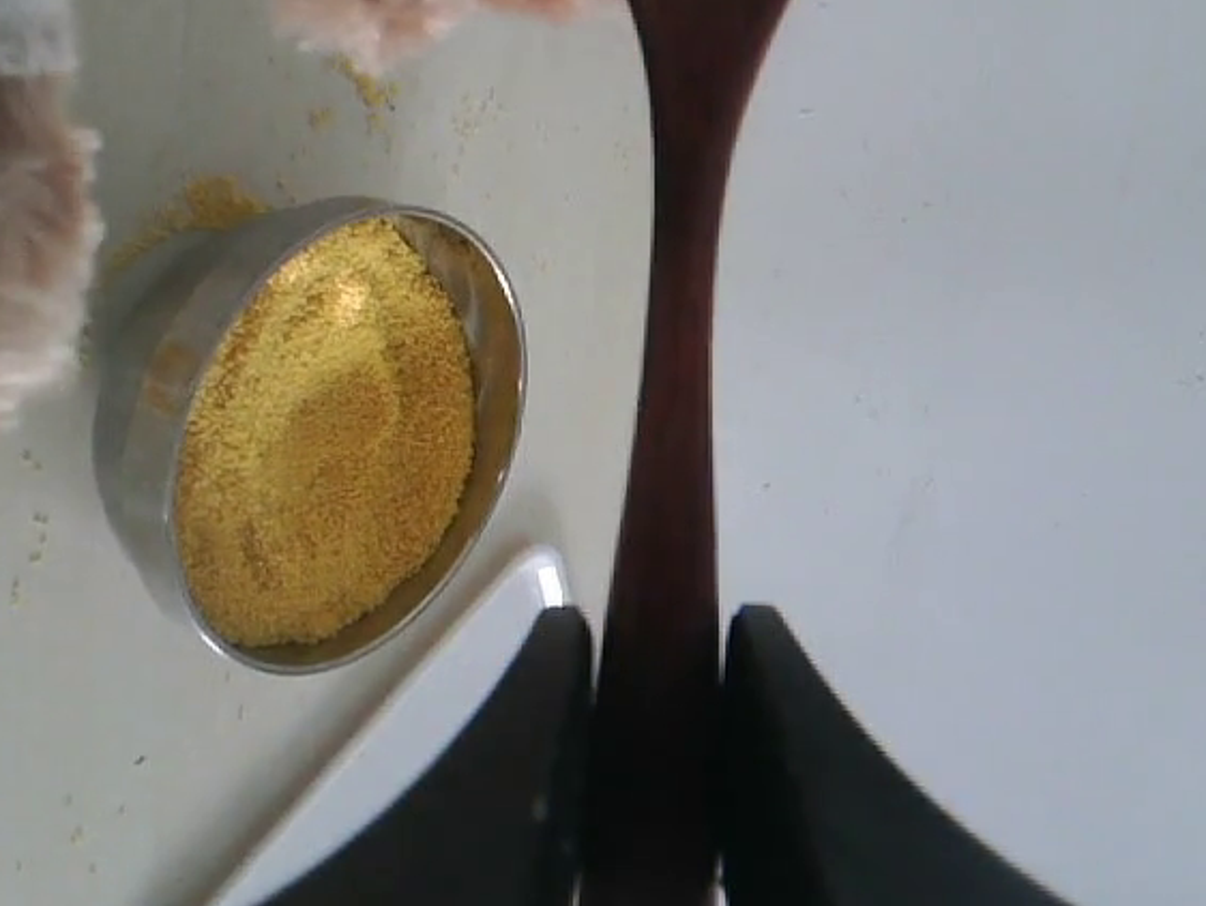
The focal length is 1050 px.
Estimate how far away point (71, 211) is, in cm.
13.3
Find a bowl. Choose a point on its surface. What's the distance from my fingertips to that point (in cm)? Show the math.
Where the fingertips would meet: pixel (658, 682), depth: about 12.0 cm
Bowl: pixel (164, 316), depth: about 26.7 cm
Ahead = object depth - fingertip depth = 26.7 - 12.0 = 14.7 cm
Right of the fingertips: about -12.4 cm
Down from the fingertips: about -5.3 cm
Total distance = sqrt(ahead^2 + right^2 + down^2) = sqrt(14.7^2 + (-12.4)^2 + (-5.3)^2) = 19.9 cm
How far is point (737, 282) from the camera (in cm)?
60.8
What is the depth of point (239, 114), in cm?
32.0
